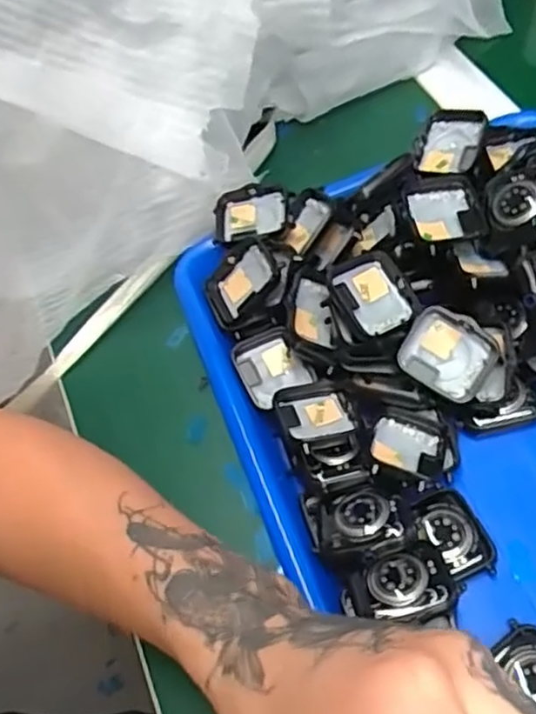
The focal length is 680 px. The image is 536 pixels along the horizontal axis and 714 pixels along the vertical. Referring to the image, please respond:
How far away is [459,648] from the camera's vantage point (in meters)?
0.18

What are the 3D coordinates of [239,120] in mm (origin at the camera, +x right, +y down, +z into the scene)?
(-17, -147, 444)

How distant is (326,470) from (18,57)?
0.27 m

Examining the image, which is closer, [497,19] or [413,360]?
[413,360]

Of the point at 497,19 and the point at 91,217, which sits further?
the point at 497,19

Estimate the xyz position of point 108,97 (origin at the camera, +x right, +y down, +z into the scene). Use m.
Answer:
(-0.084, -0.136, 0.380)

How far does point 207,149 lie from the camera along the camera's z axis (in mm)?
387

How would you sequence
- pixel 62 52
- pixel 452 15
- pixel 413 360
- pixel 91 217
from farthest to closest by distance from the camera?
pixel 452 15 > pixel 91 217 > pixel 62 52 > pixel 413 360

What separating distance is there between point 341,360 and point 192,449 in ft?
0.50

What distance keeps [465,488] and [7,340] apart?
0.30 metres

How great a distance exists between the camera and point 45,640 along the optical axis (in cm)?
100.7

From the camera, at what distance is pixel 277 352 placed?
0.37m

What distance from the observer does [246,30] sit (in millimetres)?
370

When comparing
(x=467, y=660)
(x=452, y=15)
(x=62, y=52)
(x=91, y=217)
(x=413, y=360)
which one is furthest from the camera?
(x=452, y=15)

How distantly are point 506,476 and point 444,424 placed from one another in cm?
3.9

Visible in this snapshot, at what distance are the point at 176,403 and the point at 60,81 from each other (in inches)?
7.57

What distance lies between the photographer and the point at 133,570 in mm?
250

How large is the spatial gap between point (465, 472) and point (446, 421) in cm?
2.7

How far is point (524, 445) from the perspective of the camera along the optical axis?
32.3 cm

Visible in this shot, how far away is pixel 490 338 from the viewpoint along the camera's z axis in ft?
1.07

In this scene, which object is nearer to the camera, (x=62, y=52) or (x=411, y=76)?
(x=62, y=52)

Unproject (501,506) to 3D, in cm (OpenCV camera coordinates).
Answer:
(11.1, 7.2, 30.9)

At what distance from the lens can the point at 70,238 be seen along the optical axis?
17.11 inches
